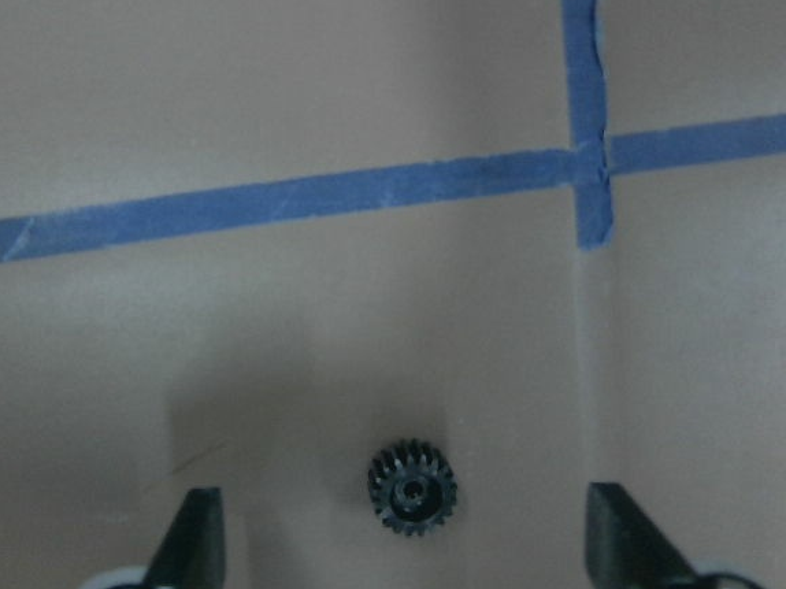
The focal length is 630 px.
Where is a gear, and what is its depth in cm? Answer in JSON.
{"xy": [412, 488], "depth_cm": 16.4}
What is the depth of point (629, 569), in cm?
12.3
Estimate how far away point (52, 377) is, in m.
0.16
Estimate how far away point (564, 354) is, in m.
0.17
